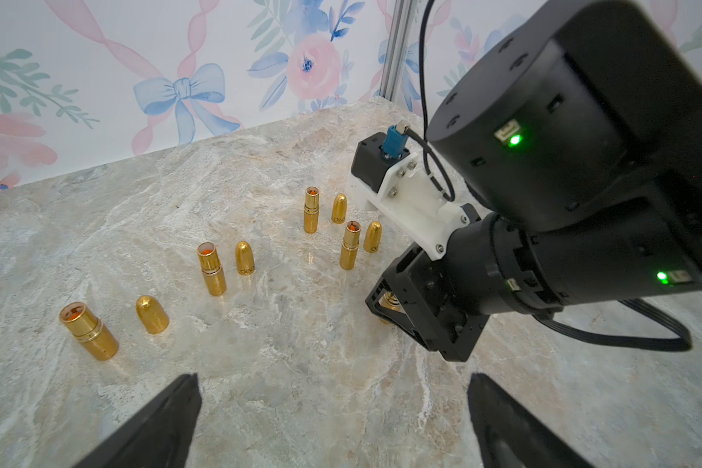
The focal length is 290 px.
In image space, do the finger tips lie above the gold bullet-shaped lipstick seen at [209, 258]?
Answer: No.
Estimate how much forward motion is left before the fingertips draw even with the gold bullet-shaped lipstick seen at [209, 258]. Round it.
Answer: 16 centimetres along the approach axis.
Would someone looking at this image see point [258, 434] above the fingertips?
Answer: No.
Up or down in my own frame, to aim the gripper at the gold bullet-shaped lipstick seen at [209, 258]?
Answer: In the end effector's frame, pointing straight at the gold bullet-shaped lipstick seen at [209, 258] requires the gripper to move down.
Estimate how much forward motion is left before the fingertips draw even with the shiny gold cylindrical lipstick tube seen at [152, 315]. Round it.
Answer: 13 centimetres along the approach axis.
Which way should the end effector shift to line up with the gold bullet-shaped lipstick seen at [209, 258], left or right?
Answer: Easy: left.
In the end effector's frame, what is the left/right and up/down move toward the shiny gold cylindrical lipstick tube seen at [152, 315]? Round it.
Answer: You'd move 16 centimetres to the left and 10 centimetres down.
